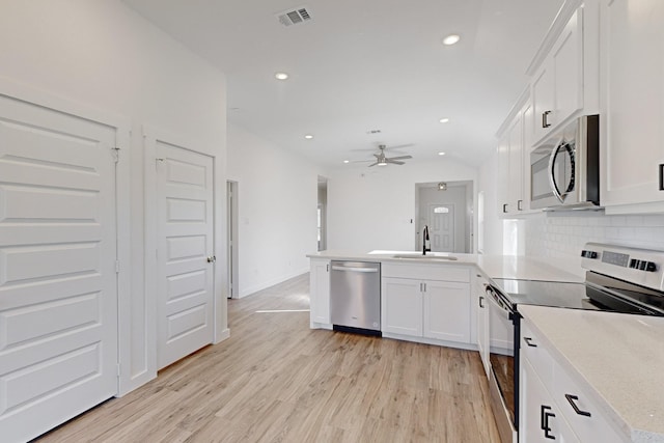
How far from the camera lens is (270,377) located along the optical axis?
2.57 metres

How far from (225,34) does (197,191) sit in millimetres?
1451

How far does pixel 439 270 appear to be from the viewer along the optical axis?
3066 millimetres

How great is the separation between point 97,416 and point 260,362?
4.01 ft

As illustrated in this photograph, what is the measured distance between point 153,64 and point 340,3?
5.44 feet

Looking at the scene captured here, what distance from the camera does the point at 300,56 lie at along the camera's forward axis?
294 centimetres

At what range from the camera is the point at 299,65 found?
3109 mm

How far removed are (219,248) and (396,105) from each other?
294cm

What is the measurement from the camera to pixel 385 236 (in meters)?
8.24

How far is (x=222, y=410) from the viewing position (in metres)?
2.11

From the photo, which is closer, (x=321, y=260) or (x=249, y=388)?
(x=249, y=388)

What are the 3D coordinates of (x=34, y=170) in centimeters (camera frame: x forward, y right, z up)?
(180, -179, 31)

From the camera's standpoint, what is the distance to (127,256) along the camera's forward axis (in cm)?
231

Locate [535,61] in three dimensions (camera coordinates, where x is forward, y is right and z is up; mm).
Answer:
(2059, 1406, 1102)

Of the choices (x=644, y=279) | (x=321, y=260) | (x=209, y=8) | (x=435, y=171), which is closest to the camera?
(x=644, y=279)

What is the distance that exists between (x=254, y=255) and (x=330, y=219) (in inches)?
146

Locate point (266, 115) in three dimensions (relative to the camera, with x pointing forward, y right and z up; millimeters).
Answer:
(4465, -985, 1583)

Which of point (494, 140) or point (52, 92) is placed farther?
point (494, 140)

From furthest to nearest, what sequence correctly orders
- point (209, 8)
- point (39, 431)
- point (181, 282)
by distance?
point (181, 282) → point (209, 8) → point (39, 431)

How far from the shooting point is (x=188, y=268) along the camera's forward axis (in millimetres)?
2891

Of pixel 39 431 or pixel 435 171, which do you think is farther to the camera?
pixel 435 171

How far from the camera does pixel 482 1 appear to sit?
2.18 m

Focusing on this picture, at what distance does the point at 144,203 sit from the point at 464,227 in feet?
25.1
